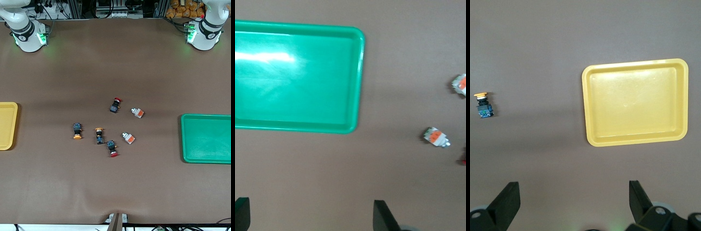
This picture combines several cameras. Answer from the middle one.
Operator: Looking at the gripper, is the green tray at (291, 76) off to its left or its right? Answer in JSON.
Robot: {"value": "left"}
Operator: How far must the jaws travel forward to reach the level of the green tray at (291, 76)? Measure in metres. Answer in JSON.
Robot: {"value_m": 0.375}
